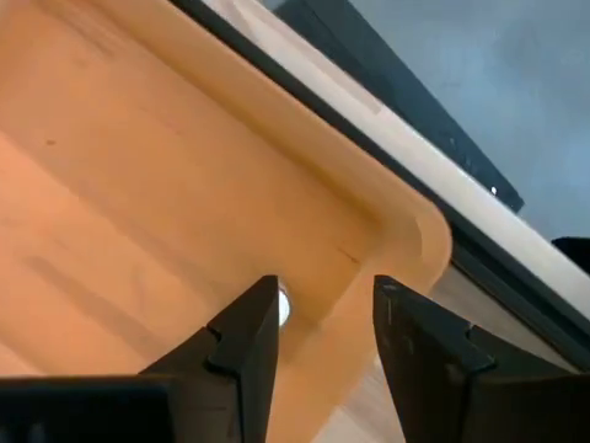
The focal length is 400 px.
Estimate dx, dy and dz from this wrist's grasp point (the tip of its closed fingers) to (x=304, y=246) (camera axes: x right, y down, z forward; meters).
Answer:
(-0.004, -0.006, 0.101)

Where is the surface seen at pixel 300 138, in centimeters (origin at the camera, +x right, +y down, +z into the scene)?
(0.2, -3.9, 18.5)

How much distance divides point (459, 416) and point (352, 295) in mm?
149

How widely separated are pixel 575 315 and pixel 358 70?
433 millimetres

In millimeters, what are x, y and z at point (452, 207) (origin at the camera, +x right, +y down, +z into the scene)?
(82, -7, 207)

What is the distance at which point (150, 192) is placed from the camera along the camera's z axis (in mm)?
207

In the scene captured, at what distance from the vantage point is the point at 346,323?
0.211 metres

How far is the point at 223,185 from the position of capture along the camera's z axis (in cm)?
20.9

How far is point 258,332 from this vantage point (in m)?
0.073

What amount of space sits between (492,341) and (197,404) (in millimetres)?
51

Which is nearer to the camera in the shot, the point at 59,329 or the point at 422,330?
the point at 422,330

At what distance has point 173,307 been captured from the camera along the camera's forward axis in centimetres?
20.7

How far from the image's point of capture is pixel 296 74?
0.206 m

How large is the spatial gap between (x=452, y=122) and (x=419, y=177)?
16.34 inches

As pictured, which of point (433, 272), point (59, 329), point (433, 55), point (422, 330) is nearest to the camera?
point (422, 330)

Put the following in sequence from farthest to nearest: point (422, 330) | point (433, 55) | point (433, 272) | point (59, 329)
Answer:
point (433, 55)
point (59, 329)
point (433, 272)
point (422, 330)

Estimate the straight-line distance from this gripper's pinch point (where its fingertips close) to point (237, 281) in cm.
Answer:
10.8

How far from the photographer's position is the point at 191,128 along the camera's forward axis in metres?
0.208

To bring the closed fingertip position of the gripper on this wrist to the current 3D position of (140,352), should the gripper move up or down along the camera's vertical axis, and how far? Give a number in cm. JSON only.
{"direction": "down", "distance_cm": 5.0}

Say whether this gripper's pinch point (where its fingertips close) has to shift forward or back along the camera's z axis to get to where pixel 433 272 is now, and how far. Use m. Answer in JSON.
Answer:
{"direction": "forward", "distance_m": 0.038}

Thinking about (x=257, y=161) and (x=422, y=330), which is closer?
(x=422, y=330)

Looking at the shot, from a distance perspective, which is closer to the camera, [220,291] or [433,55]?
[220,291]

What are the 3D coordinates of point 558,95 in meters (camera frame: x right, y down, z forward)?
(0.717, -0.343, 1.082)

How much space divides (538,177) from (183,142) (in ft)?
3.730

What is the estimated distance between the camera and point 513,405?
0.049m

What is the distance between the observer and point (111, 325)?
205 millimetres

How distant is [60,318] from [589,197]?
128.9 cm
